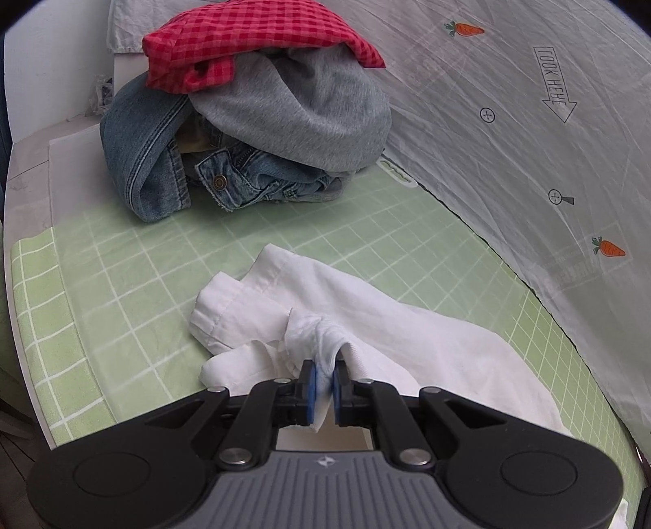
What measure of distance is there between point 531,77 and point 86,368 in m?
0.698

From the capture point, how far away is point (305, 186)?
1.135ft

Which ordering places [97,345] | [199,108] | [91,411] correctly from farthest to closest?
[199,108]
[97,345]
[91,411]

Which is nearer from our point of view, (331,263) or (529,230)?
(331,263)

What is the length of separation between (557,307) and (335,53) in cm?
56.1

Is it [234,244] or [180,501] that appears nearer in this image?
[180,501]

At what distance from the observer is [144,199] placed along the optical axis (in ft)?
0.920

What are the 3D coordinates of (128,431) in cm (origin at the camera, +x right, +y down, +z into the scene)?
(-5.1, 3.5, 6.3)

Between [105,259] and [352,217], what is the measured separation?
0.997 feet

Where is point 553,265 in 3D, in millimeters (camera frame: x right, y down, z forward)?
(430, -60, 455)

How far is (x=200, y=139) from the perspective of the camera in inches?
11.70

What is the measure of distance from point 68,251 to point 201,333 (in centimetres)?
18.4

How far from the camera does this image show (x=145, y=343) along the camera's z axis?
0.723 feet

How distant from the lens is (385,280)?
1.151 feet

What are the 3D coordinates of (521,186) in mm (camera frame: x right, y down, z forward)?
(352, -198, 438)

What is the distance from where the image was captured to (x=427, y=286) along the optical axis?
37.1 cm

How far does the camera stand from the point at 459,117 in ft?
1.461

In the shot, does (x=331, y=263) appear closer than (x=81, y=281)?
No

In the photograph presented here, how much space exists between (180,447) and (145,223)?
0.974 ft

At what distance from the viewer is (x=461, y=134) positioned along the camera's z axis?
1.511ft

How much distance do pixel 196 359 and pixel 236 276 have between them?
3.62 inches

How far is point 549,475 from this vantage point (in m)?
0.044

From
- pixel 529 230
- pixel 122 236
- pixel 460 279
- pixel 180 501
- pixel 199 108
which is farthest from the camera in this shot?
pixel 529 230
